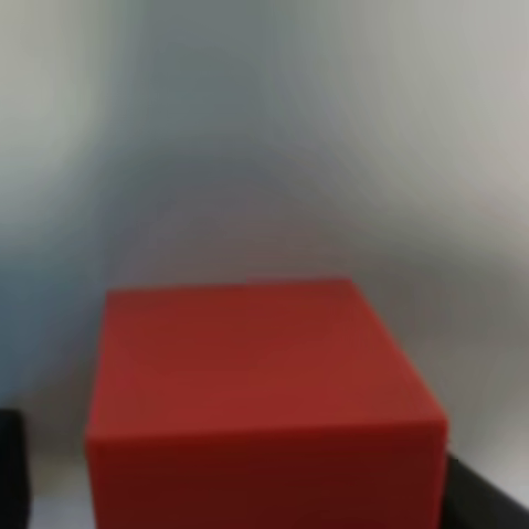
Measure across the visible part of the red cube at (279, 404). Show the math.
Physical span ≈ 3.9 cm
Opposite edges: (92, 404), (437, 404)
Apparent span = 437 − 92 = 345 px
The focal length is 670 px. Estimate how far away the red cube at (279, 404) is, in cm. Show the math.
Distance = focal length × physical span / apparent span = 670 × 3.9 / 345 = 7.6 cm
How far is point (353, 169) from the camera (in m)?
0.10
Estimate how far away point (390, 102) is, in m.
0.09
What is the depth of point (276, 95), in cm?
9.2
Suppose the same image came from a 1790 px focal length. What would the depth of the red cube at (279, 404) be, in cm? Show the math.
Distance = focal length × physical span / apparent span = 1790 × 3.9 / 345 = 20.2 cm
